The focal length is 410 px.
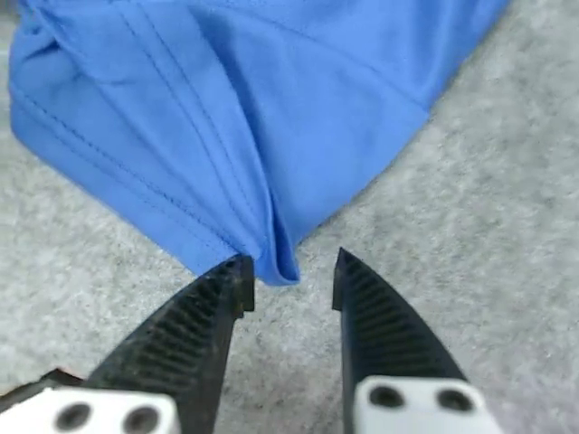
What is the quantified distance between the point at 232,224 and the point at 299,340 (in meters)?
0.068

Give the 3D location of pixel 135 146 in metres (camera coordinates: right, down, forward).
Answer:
(-0.050, -0.022, 0.139)

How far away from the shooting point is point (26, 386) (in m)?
0.175

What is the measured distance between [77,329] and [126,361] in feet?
0.328

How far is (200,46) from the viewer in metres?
0.131

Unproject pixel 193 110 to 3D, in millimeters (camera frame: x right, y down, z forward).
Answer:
(-30, -33, 135)

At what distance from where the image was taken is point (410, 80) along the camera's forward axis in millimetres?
144

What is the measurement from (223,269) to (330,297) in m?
0.068

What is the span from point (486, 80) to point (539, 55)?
2.3 cm

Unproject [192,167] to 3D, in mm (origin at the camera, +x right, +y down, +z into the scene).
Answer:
(-31, -15, 138)

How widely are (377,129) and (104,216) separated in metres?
0.107

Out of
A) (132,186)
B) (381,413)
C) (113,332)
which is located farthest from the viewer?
(113,332)

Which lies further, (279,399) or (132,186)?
(279,399)

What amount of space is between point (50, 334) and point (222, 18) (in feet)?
0.463

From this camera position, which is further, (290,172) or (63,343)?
(63,343)

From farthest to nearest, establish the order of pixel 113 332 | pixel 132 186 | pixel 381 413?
pixel 113 332, pixel 132 186, pixel 381 413

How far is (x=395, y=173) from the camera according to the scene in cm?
16.3

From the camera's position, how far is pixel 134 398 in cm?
7.5

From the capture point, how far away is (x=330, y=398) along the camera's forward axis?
0.189 metres

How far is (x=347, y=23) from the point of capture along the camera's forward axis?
0.139 meters

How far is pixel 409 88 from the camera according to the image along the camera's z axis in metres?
0.144

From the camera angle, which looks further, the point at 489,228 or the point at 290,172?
the point at 489,228

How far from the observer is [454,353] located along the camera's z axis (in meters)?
0.189
